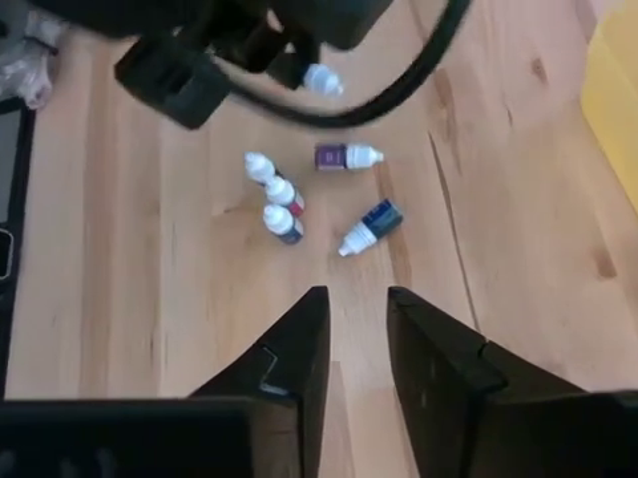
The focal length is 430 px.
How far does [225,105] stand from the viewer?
36.9cm

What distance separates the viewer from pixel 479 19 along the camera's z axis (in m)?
0.328

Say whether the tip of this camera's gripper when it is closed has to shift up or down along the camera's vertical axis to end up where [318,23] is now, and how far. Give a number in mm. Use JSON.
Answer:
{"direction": "up", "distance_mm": 118}

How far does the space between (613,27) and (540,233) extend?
0.130 meters

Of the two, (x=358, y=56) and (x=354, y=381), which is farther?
(x=358, y=56)

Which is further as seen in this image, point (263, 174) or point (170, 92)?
point (263, 174)

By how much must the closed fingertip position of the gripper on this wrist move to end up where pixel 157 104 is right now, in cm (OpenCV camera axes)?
(-8.5, -7.9, 8.7)

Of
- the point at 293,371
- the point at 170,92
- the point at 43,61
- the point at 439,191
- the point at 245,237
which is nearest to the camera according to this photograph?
the point at 293,371

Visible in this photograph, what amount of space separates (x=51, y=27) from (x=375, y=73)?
1.069ft

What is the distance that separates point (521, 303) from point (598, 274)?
48 mm

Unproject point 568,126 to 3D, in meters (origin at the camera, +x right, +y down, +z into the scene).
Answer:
(0.168, -0.076, 0.287)

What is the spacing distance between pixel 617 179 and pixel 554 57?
100 millimetres

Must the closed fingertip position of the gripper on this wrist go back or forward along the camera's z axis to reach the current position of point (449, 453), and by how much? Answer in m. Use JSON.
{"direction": "back", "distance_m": 0.036}

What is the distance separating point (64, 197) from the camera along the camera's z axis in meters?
0.386

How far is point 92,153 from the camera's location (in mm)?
393

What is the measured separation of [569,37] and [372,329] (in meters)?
0.252

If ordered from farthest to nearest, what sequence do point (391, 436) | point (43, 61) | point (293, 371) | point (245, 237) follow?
point (43, 61) > point (245, 237) > point (391, 436) > point (293, 371)

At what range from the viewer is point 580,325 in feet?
0.825

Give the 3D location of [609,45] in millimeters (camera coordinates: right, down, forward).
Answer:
(189, -126, 274)

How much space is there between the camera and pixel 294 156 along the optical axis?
33.6cm

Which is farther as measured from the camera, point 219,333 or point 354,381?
point 219,333

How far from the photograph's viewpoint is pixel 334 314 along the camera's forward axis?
29.3 cm

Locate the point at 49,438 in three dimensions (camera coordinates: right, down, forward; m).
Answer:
(-0.022, 0.016, 0.035)

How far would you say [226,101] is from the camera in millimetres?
369

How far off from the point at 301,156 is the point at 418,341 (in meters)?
0.264

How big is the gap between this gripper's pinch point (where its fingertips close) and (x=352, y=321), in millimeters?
183

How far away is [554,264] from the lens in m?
0.265
